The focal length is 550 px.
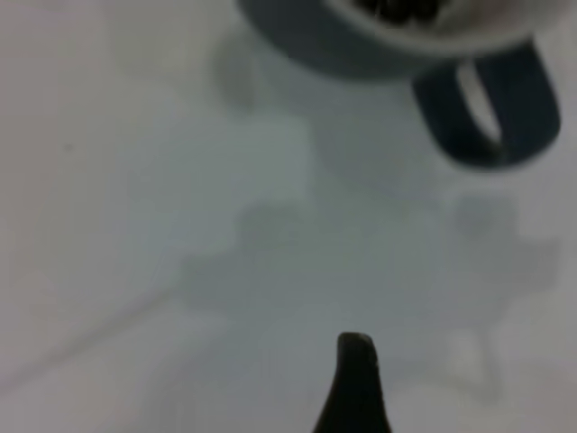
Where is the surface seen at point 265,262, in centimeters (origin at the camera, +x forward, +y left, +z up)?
(22.5, 0.7, -1.7)

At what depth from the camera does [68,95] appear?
200 millimetres

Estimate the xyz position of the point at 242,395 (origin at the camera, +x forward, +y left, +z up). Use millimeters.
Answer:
(238, 18, -76)

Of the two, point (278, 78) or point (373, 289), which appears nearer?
point (278, 78)

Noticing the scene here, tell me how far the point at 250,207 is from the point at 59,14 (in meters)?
0.096

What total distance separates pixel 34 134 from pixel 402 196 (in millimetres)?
143

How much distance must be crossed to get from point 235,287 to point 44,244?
0.075m

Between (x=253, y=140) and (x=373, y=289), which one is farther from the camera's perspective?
(x=373, y=289)

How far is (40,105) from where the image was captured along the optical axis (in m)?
0.199

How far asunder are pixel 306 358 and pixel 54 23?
0.163 meters

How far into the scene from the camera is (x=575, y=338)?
0.253 metres

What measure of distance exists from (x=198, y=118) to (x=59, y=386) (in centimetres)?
12.3

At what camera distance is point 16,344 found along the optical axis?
220mm

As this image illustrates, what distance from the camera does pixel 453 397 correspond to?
253 millimetres

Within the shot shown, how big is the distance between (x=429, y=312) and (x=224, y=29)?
5.69 inches

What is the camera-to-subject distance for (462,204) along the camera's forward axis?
229mm

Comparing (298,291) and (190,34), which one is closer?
(190,34)

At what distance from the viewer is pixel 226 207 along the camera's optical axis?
0.713 ft

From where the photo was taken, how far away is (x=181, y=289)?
0.732 ft

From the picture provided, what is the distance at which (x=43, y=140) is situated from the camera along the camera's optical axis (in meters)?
0.202

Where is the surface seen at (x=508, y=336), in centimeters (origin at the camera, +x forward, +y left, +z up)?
(24.8, -10.1, -5.2)
